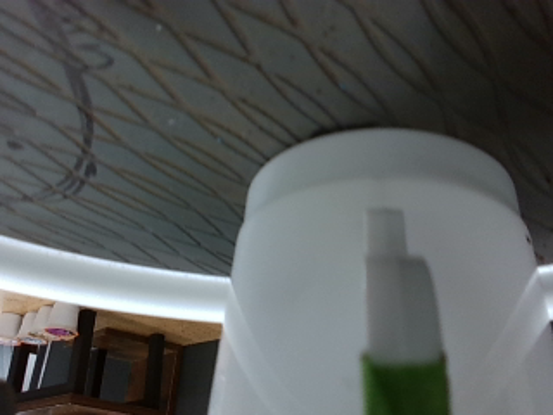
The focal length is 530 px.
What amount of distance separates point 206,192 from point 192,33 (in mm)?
50

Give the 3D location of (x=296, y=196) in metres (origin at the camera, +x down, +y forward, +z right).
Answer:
(-0.002, 0.106, 0.002)

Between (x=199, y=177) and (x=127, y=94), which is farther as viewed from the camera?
(x=199, y=177)

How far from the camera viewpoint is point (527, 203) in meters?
0.126

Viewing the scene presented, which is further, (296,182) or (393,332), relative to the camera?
(296,182)

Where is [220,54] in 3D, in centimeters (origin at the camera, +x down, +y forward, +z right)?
(-2.6, 9.2, -1.1)

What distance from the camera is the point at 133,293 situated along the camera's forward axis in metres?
0.171

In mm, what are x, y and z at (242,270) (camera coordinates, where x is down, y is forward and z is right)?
(13, 111, -9)

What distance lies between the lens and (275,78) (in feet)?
0.316

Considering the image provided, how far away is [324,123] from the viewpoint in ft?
0.348

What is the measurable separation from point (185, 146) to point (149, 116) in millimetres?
11

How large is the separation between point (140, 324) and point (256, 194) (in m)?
0.854

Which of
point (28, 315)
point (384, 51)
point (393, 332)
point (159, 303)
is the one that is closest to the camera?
point (393, 332)

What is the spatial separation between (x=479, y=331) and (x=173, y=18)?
0.238ft

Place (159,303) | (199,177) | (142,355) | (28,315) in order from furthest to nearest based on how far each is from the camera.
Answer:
1. (142,355)
2. (28,315)
3. (159,303)
4. (199,177)

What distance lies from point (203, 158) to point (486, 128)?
0.060 meters

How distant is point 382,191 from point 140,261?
0.316 feet

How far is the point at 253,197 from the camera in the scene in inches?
4.76

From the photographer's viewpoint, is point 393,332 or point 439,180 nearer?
point 393,332

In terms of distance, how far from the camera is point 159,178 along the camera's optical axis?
127mm

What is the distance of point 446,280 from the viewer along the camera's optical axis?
0.092 meters

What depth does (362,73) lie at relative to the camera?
0.094 meters

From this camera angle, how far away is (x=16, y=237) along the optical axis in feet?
0.517
